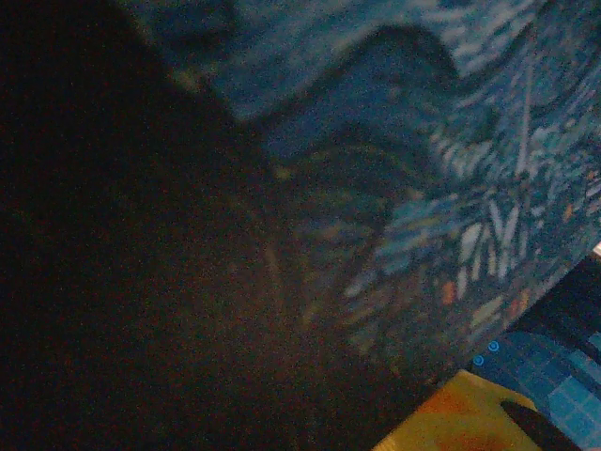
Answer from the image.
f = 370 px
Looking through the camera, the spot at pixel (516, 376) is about 62 cm away.
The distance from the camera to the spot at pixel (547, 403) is 59 cm.
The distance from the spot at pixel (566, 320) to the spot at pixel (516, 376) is 13 cm.
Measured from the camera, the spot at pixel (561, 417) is 58 cm away.
